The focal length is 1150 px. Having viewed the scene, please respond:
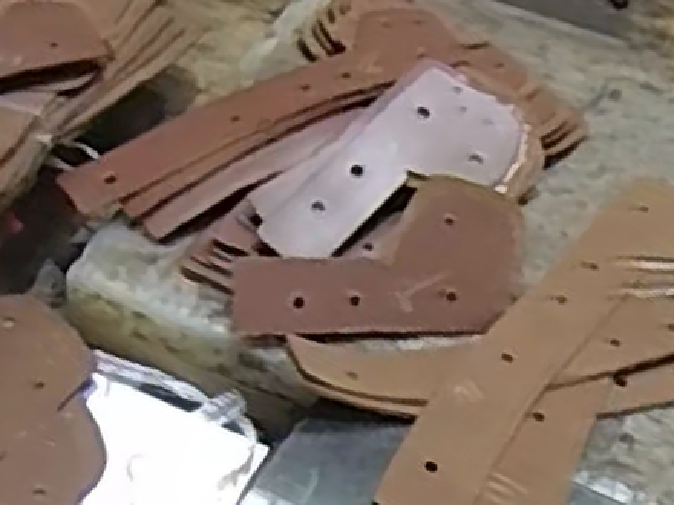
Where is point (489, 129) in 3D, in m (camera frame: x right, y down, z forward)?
(0.066, -0.054, 0.510)

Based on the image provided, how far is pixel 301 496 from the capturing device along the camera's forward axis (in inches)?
16.32

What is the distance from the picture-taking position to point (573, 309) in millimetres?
498

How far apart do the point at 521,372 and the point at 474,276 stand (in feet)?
0.16

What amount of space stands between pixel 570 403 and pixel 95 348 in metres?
0.20

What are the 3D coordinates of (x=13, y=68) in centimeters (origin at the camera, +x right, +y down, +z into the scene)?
(-14.5, -8.3, 50.6)

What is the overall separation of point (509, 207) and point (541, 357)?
6.7 centimetres

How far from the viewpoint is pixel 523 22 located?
657 millimetres

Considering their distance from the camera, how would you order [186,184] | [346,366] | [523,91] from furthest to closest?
[523,91]
[186,184]
[346,366]

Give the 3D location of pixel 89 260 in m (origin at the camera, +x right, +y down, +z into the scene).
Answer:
(-0.107, 0.004, 0.488)

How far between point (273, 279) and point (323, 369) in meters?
0.04

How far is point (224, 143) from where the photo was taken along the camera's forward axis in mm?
519

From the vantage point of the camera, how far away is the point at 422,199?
48.7 cm

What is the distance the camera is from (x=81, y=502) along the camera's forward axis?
44.5 cm

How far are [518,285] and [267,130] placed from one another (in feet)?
0.43

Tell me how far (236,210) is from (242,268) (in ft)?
0.14

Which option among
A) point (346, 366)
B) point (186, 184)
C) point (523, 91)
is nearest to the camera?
point (346, 366)

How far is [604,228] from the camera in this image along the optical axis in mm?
536

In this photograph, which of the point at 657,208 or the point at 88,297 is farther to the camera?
the point at 657,208

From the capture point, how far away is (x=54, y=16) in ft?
1.79

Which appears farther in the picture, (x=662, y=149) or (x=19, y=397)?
(x=662, y=149)

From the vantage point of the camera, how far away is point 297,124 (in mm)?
529

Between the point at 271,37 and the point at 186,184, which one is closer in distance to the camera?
the point at 186,184
